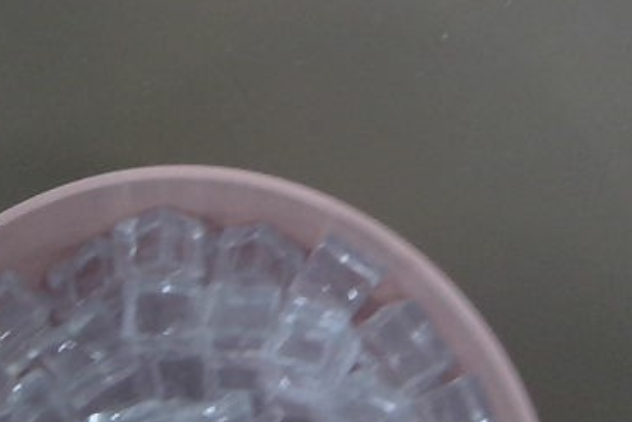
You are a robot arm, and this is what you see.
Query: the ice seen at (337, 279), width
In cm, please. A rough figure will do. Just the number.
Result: 2
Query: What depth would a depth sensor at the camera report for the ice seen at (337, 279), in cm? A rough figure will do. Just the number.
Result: 25
